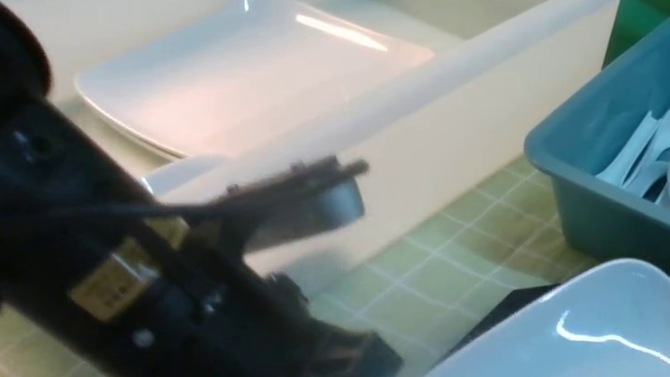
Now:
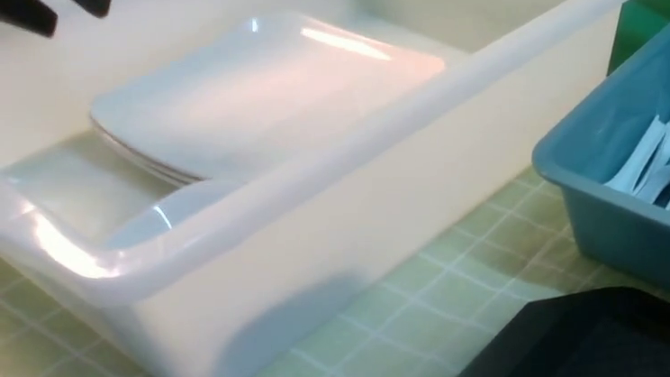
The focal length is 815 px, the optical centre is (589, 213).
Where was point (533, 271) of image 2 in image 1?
[519, 259]
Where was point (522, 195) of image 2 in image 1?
[512, 184]
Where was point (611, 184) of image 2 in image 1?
[602, 176]
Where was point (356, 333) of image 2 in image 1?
[338, 313]
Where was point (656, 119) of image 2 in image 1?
[649, 115]
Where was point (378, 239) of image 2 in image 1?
[365, 220]
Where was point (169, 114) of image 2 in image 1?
[158, 85]
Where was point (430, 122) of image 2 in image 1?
[423, 104]
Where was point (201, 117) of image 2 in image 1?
[190, 90]
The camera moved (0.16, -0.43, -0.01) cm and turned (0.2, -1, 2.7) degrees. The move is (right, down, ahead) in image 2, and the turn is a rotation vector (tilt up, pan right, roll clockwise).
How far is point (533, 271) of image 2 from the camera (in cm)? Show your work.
In image 1: (519, 259)
Lens distortion: small
With the camera's turn undone = (519, 259) rotated by (-0.2, 1, -2.7) degrees = (536, 265)
Parallax in y = 265 - 271 = -6 px, too small to triangulate
Estimated depth ≈ 60.0 cm
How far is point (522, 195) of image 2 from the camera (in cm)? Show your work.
In image 1: (512, 184)
Lens distortion: small
With the camera's turn undone = (512, 184) rotated by (-0.2, 1, -2.7) degrees = (525, 190)
Parallax in y = 190 - 195 = -5 px, too small to triangulate
Estimated depth ≈ 67.0 cm
